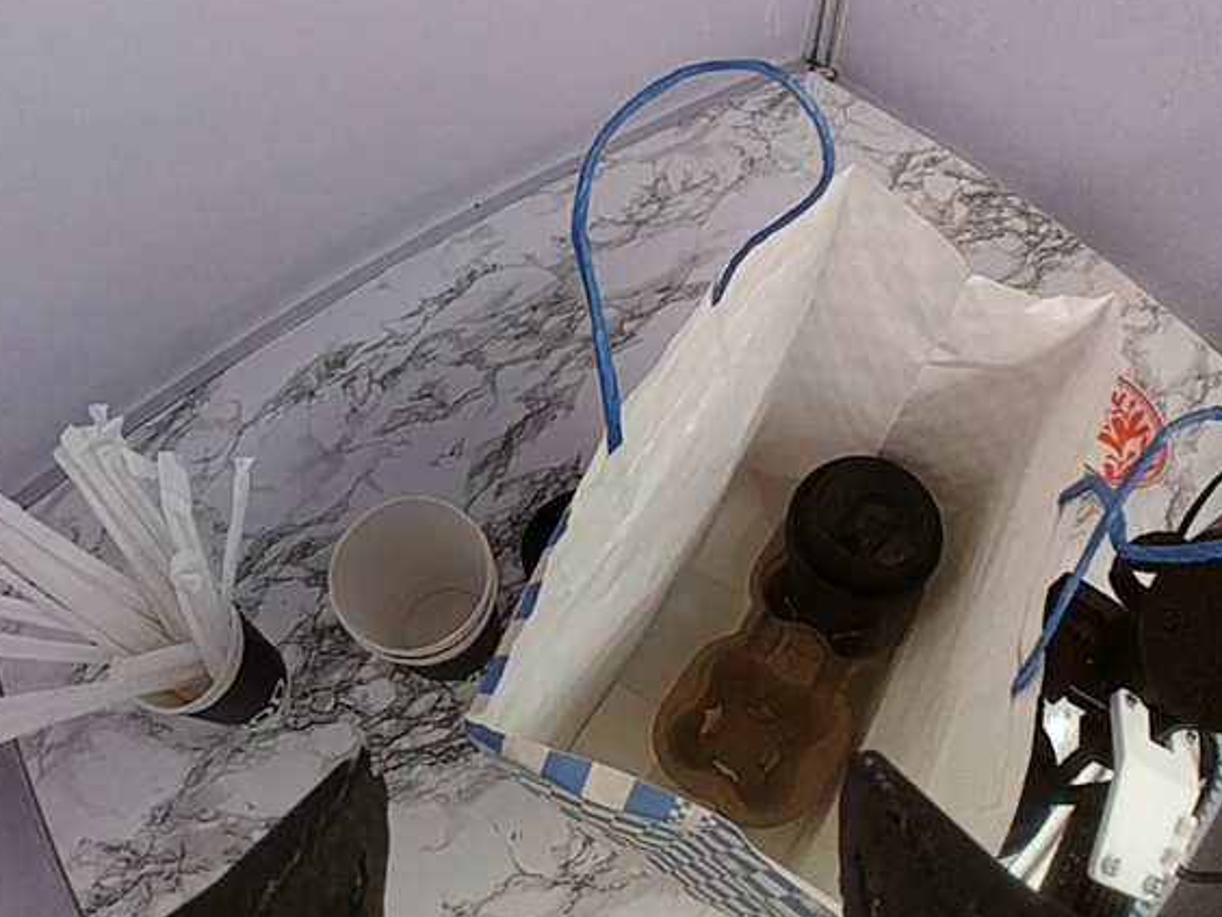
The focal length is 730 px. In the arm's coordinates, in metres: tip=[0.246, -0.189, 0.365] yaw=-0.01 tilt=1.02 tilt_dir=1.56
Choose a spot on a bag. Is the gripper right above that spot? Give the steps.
Bag: pixel (848, 337)
Spot straight below the gripper: (616, 824)
Error right in the image ~ 0.122 m
Error up in the image ~ 0.226 m
Image right, in the arm's axes = (cos(yaw), sin(yaw)) = (cos(-0.01), sin(-0.01)) = (1.000, -0.010)
Image up, in the arm's axes = (-sin(yaw), cos(yaw)) = (0.010, 1.000)
Move = error right * image right + error up * image up = 0.122 * (1.000, -0.010) + 0.226 * (0.010, 1.000) = (0.124, 0.225) m
Goal = tip + move = (0.246, -0.189) + (0.124, 0.225) = (0.370, 0.036) m
Length of the move = sqrt(0.124**2 + 0.225**2) = 0.257 m
Lined up (within 0.02 m)? 0.257 >= 0.02, so no
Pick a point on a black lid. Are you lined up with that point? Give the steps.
Black lid: pixel (863, 532)
Spot straight below the gripper: (616, 824)
Error right in the image ~ 0.130 m
Error up in the image ~ 0.143 m
Image right, in the arm's axes = (cos(yaw), sin(yaw)) = (cos(-0.01), sin(-0.01)) = (1.000, -0.010)
Image up, in the arm's axes = (-sin(yaw), cos(yaw)) = (0.010, 1.000)
Move = error right * image right + error up * image up = 0.130 * (1.000, -0.010) + 0.143 * (0.010, 1.000) = (0.131, 0.142) m
Goal = tip + move = (0.246, -0.189) + (0.131, 0.142) = (0.377, -0.047) m
Length of the move = sqrt(0.131**2 + 0.142**2) = 0.193 m
Lined up (within 0.02 m)? 0.193 >= 0.02, so no
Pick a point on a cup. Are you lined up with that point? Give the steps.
Cup: pixel (410, 575)
Spot straight below the gripper: (616, 824)
Error right in the image ~ -0.127 m
Error up in the image ~ 0.156 m
Image right, in the arm's axes = (cos(yaw), sin(yaw)) = (cos(-0.01), sin(-0.01)) = (1.000, -0.010)
Image up, in the arm's axes = (-sin(yaw), cos(yaw)) = (0.010, 1.000)
Move = error right * image right + error up * image up = -0.127 * (1.000, -0.010) + 0.156 * (0.010, 1.000) = (-0.125, 0.157) m
Goal = tip + move = (0.246, -0.189) + (-0.125, 0.157) = (0.121, -0.032) m
Length of the move = sqrt((-0.125)**2 + 0.157**2) = 0.201 m
Lined up (within 0.02 m)? 0.201 >= 0.02, so no
